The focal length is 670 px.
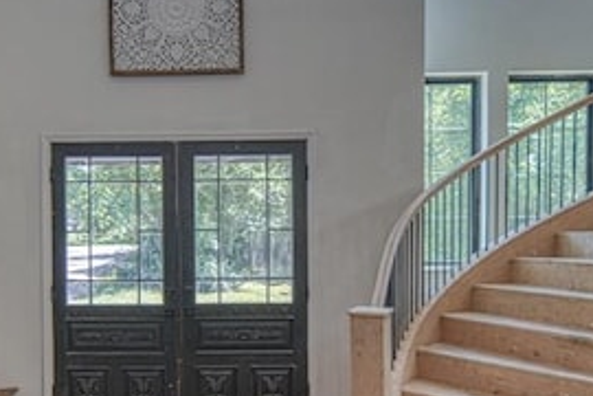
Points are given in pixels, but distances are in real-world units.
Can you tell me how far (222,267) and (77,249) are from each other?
108 cm

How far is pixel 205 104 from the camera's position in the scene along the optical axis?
491 centimetres

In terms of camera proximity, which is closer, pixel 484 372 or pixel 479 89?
pixel 484 372

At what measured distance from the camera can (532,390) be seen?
3780mm

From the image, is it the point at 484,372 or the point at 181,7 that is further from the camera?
the point at 181,7

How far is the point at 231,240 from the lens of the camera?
4913 mm

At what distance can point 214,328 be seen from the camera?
190 inches

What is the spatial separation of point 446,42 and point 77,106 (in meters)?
3.23

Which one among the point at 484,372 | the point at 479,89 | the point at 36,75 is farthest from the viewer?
the point at 479,89

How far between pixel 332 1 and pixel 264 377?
2.78 m

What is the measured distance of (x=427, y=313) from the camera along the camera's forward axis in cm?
439

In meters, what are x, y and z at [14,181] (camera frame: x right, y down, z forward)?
(-2.06, -0.12, 4.63)

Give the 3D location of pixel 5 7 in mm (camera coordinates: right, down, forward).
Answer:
(-2136, -1394, 4687)

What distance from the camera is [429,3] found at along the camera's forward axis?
615 cm

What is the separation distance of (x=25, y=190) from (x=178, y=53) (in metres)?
1.50

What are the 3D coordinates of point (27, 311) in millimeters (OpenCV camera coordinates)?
(-1958, 822, 4594)

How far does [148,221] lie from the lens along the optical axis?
483cm

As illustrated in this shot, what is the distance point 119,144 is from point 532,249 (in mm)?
2985

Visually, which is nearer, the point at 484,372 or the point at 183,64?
the point at 484,372

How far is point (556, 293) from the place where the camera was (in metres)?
4.26

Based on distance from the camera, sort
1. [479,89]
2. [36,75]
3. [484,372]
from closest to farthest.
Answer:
[484,372], [36,75], [479,89]

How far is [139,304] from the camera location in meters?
4.78

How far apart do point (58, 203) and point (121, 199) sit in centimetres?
47
